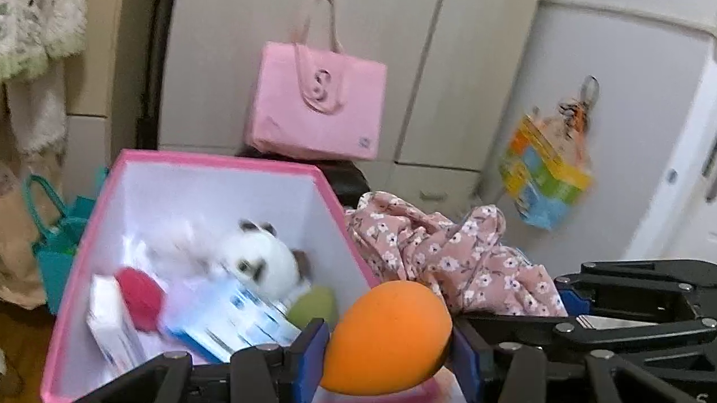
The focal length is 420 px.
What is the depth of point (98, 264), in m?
0.265
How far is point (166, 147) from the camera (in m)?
1.012
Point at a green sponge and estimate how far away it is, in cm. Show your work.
Location: (318, 304)
Opposite edges: (289, 309), (335, 305)
Span in pixels = √((335 - 289)² + (309 - 305)²) = 46 px
Physical span ≈ 4.0 cm
Distance = focal length × physical span / span in pixels = 420 × 4.0 / 46 = 36.5 cm
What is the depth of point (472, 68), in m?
1.231
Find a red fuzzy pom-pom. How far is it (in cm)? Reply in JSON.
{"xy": [142, 294], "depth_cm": 29.9}
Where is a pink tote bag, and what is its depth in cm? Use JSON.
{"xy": [318, 102], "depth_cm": 99.7}
